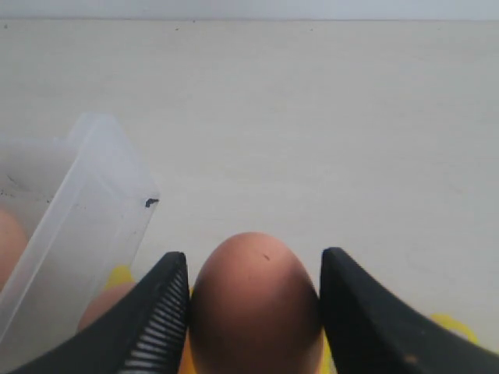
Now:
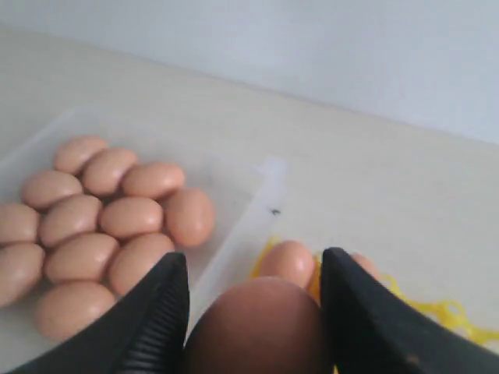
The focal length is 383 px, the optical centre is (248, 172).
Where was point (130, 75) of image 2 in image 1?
out of view
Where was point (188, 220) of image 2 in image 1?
out of view
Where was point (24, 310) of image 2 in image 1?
out of view
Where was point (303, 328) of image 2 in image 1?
moved
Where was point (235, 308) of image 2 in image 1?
moved
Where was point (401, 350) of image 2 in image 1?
on the gripper
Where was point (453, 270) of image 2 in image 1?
[431, 235]
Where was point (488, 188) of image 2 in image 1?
[455, 90]
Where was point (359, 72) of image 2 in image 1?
out of view
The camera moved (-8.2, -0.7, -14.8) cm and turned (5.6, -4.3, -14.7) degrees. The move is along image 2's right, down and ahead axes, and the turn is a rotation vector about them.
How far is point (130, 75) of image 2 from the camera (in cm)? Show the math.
In image 1: out of view, so can't triangulate
Estimated depth ≈ 54.2 cm
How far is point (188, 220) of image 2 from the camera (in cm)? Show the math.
In image 1: out of view, so can't triangulate
Estimated depth ≈ 32.9 cm
